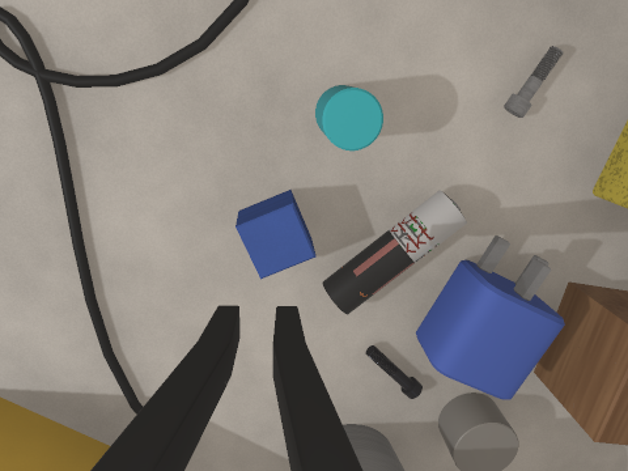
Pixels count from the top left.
Q1. How far is the bolt @ column 395, row 373 beyond the cube @ column 275, row 234 as seen from the camera? Roughly is fine. Reply in plain English.
A1. The bolt @ column 395, row 373 is 2 in farther back.

Q2. How far is the plug @ column 489, row 325 beyond the cylinder @ column 349, row 117 as seen from the camera? Roughly is fine. Reply in plain English.
A2. The plug @ column 489, row 325 is 1 in farther back.

Q3. Checking: how far is the plug @ column 489, row 325 from the battery @ column 394, row 251? Roughly is fine. Reply in plain English.
A3. Best guess: 2 in.

Q4. Less than 6 in from the camera: is that where the battery @ column 394, row 251 is? Return a boolean.
A4. False

Q5. How much distance separates the camera from the spot at column 488, row 220? Roughly is fine. Reply in plain English.
A5. Somewhere near 9 in.

Q6. How far does the camera sit from the spot at column 387, row 365? Roughly is fine. Reply in plain English.
A6. Around 9 in.

